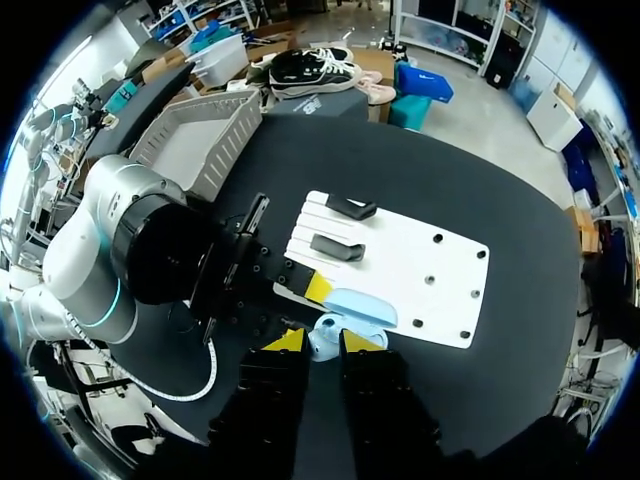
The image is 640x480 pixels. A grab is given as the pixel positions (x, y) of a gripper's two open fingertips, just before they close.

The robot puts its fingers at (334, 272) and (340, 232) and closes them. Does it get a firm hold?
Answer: Yes

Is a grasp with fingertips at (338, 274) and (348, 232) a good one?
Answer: Yes

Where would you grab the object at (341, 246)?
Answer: [[332, 266], [342, 237]]

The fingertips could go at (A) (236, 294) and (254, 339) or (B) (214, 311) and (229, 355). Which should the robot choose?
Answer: B

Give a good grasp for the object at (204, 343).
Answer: [[216, 316], [225, 352]]

